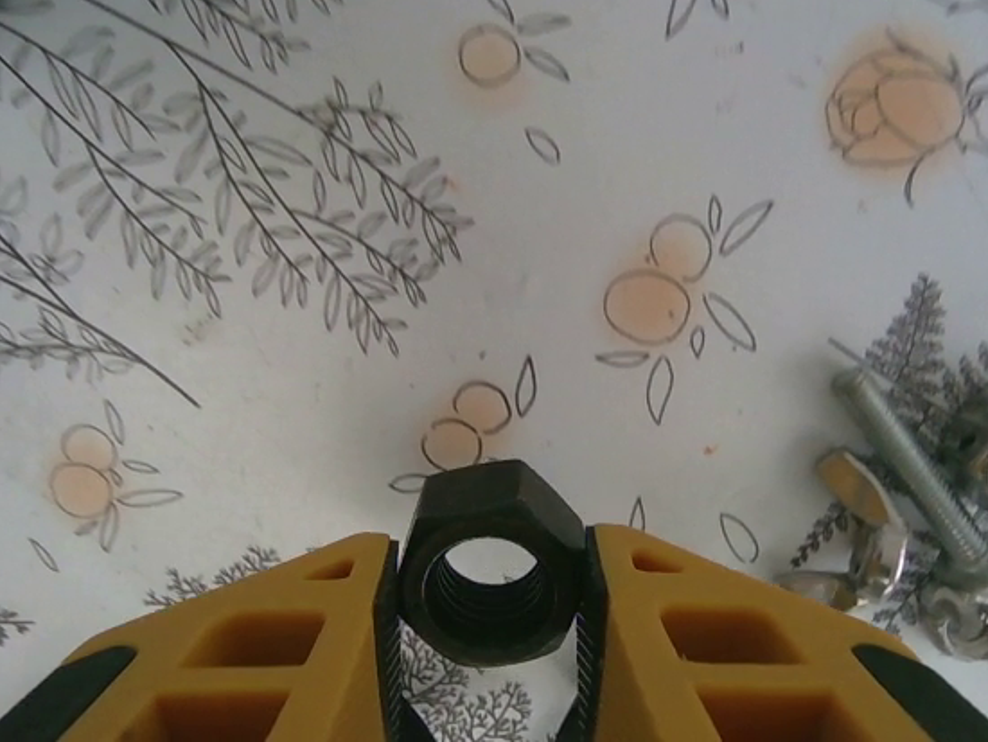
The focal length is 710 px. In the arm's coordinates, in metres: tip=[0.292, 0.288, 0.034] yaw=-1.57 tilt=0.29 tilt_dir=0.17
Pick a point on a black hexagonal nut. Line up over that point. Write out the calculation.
Black hexagonal nut: pixel (489, 505)
Spot straight below the gripper: (492, 552)
Error right in the image ≈ 0.000 m
Error up in the image ≈ 0.011 m
Image right, in the arm's axes = (cos(yaw), sin(yaw)) = (cos(-1.57), sin(-1.57)) = (0.001, -1.000)
Image up, in the arm's axes = (-sin(yaw), cos(yaw)) = (1.000, 0.001)
Move = error right × image right + error up × image up = 0.000 × (0.001, -1.000) + 0.011 × (1.000, 0.001) = (0.011, 0.000) m
Goal = tip + move = (0.292, 0.288) + (0.011, 0.000) = (0.303, 0.288) m
Distance to move = √(0.011² + 0.000²) = 0.011 m
Lined up to begin with (within 0.02 m)? 0.011 < 0.02, so yes
